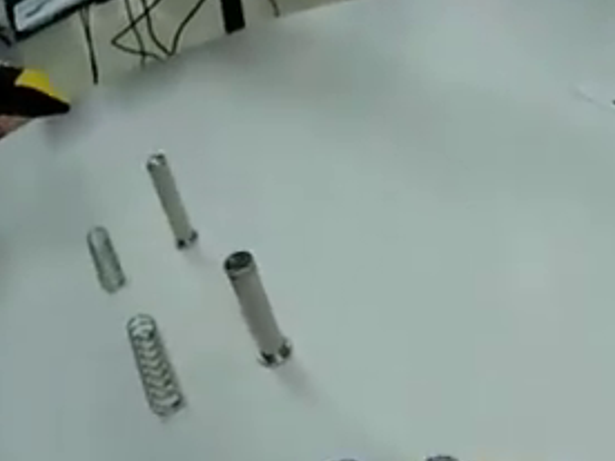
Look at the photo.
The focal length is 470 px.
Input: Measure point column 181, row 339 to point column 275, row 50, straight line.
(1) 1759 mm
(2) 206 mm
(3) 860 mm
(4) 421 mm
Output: (4)
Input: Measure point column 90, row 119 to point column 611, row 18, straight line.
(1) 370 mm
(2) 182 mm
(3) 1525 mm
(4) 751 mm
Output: (4)
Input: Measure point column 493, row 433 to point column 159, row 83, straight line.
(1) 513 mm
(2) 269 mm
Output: (1)
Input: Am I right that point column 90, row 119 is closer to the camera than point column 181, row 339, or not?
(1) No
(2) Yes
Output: (1)
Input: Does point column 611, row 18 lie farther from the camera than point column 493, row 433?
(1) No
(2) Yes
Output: (2)
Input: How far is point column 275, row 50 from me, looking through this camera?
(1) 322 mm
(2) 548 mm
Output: (2)
